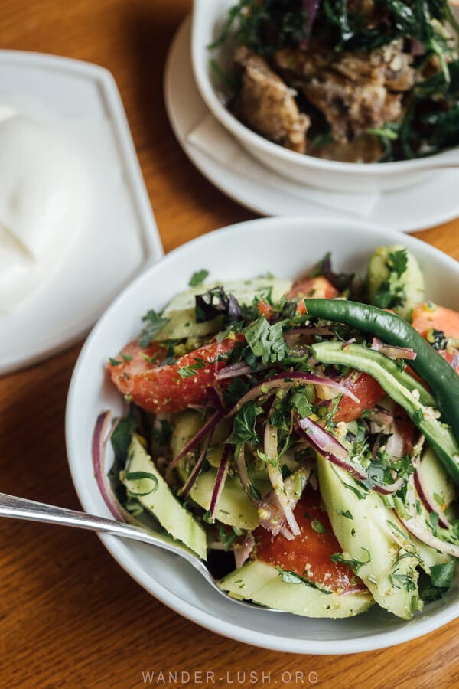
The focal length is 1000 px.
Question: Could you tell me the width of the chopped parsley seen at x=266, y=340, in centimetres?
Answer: I'd put it at 2.1 cm.

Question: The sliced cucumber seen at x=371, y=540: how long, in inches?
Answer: Around 3.1 in, longest side.

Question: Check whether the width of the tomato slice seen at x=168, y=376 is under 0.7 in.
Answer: Nope.

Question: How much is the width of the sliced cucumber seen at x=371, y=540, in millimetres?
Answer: My estimate is 27 mm.

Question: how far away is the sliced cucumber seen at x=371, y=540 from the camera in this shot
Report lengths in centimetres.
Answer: Maybe 42.6 cm.

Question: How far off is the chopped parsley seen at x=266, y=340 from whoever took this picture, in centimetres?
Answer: It's about 44.1 cm away.

